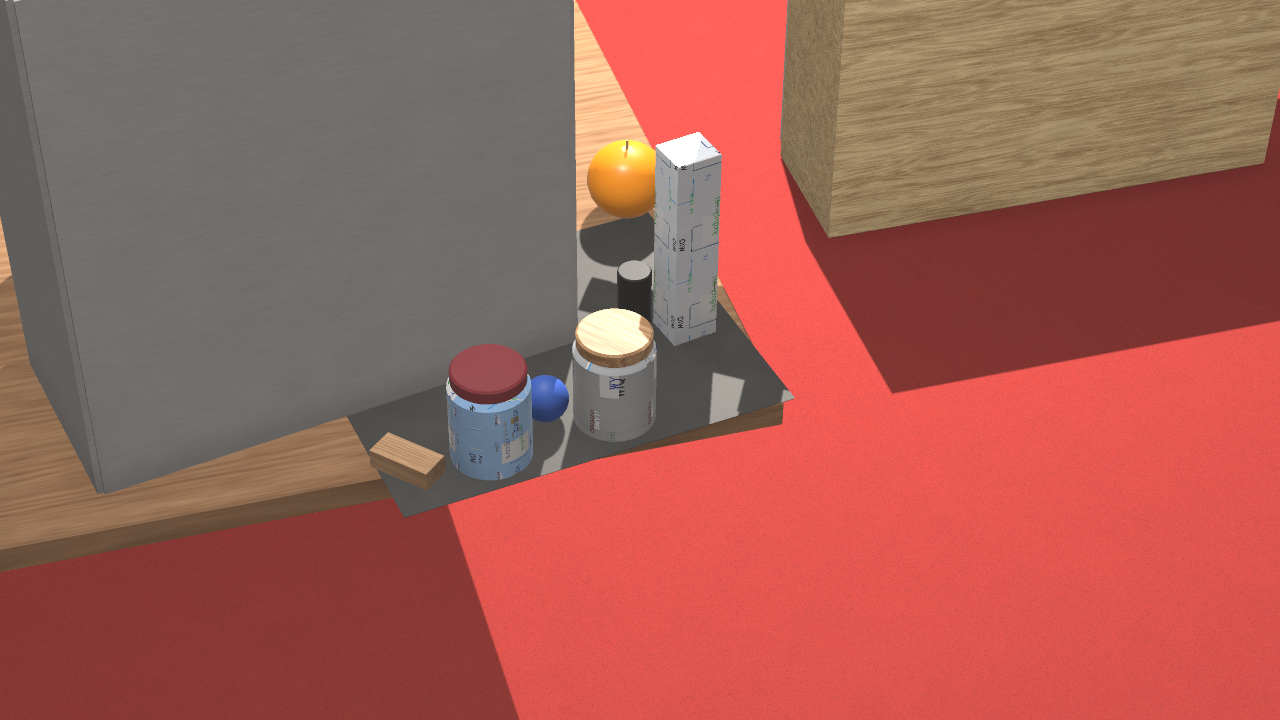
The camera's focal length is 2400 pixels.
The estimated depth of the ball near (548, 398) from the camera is 7.1 feet.
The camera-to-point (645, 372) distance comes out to 6.9 feet.
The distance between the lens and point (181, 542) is 9.6 feet.
